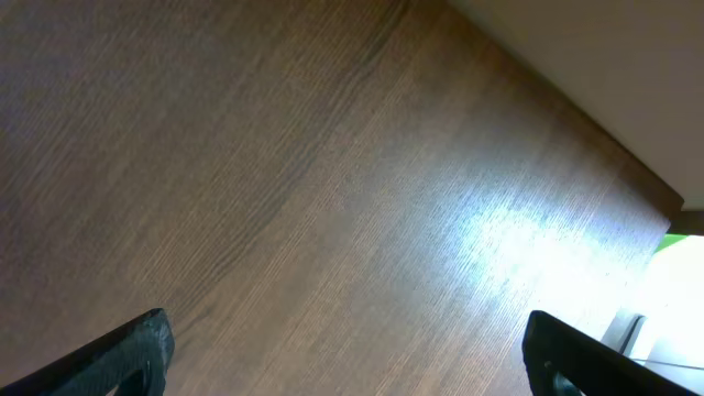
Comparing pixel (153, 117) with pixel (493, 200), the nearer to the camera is pixel (153, 117).
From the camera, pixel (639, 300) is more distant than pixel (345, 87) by 0.065 m.
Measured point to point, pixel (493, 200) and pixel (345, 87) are 0.190 m apart.
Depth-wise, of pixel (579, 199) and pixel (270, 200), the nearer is pixel (270, 200).
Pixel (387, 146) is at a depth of 0.351 m.
